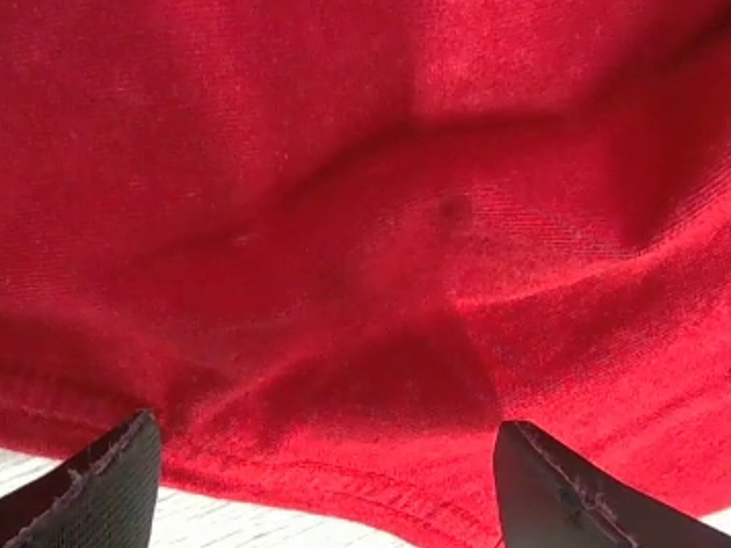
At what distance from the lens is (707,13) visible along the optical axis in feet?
0.449

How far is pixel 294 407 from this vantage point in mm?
147

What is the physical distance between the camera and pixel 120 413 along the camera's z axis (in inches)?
5.43

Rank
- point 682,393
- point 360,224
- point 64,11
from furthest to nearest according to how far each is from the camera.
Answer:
point 682,393 > point 360,224 > point 64,11

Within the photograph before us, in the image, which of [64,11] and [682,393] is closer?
[64,11]

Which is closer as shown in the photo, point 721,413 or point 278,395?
point 278,395

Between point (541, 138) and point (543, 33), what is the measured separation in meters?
0.017

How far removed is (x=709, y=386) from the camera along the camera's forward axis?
0.166 meters

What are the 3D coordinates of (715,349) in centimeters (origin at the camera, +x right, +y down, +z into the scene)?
(6.9, 1.5, 16.0)

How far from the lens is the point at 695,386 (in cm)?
16.5

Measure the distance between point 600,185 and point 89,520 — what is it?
9.7cm

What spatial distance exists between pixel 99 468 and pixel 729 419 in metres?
0.131

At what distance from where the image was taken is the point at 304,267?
0.447ft

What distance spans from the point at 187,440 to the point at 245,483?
0.016m

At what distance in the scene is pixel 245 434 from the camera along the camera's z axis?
14.6 cm

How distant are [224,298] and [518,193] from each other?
0.171ft

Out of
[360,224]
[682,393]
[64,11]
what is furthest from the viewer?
[682,393]

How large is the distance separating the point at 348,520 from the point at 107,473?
0.067 meters

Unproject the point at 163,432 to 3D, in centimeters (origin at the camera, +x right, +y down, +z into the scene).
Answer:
(-3.6, 2.8, 14.3)

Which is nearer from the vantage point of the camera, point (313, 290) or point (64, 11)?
point (64, 11)

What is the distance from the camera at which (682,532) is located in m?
0.089

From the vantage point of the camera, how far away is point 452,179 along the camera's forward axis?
0.443 ft

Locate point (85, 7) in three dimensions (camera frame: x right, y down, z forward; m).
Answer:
(-0.038, -0.036, 0.111)
